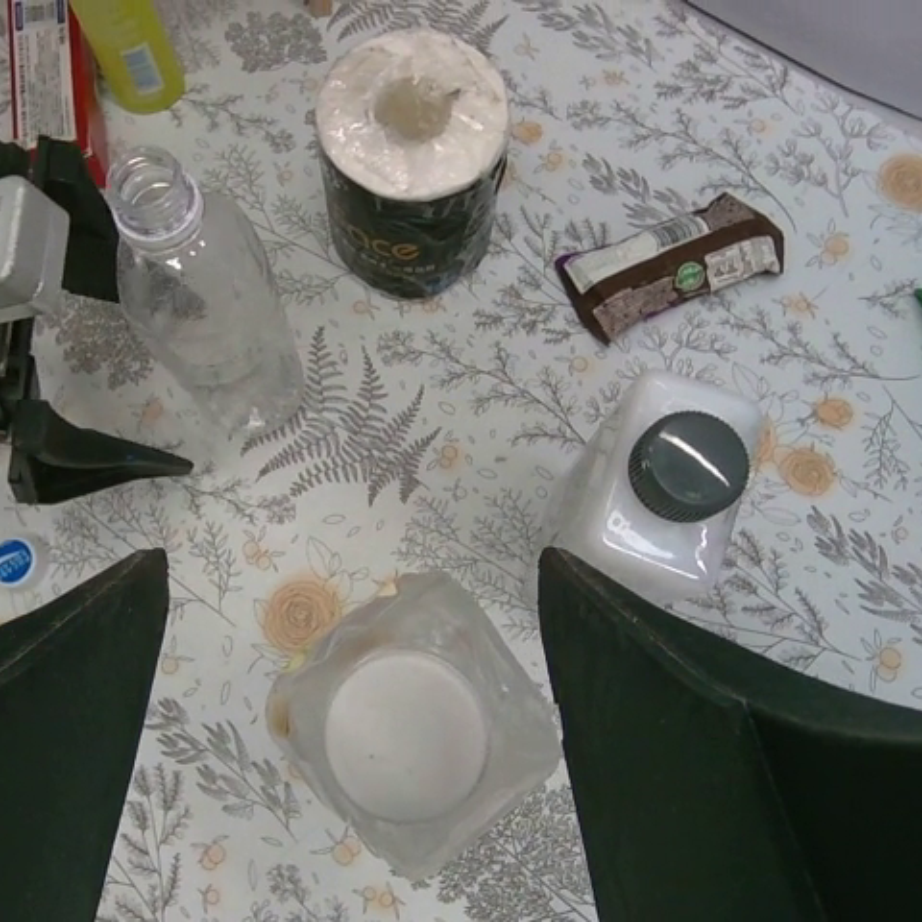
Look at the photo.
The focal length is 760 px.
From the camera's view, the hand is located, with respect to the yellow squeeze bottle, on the right.
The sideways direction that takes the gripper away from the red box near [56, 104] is right.
